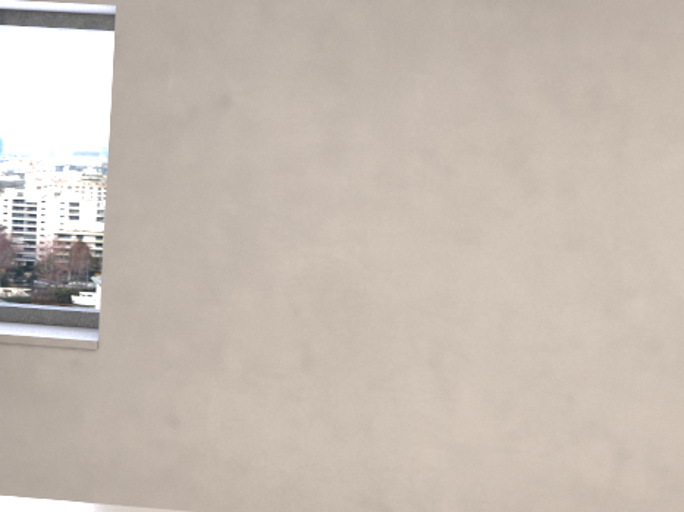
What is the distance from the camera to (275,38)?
5.39 m

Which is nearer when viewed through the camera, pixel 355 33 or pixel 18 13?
pixel 355 33

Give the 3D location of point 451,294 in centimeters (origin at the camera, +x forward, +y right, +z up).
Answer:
(543, 45, -16)

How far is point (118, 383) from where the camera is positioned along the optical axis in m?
5.52

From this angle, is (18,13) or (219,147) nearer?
(219,147)

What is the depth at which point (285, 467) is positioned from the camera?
5509 mm

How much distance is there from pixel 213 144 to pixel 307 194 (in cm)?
45

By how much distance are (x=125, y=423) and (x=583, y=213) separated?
6.93 ft

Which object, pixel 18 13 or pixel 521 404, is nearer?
pixel 521 404

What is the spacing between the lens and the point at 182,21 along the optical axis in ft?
17.7

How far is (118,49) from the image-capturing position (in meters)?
5.42

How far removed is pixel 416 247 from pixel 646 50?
4.03 ft

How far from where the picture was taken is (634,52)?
5.33m

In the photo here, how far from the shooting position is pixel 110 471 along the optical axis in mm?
5545

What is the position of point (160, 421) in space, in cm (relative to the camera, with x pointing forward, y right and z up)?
(552, -77, -70)

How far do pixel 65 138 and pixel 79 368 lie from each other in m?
1.09

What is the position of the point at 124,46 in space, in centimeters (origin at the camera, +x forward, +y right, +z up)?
(542, -92, 88)

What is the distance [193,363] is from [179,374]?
0.25 ft

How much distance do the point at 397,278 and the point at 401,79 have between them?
2.69 feet

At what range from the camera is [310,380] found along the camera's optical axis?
5.48m

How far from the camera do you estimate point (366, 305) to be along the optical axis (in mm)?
5448
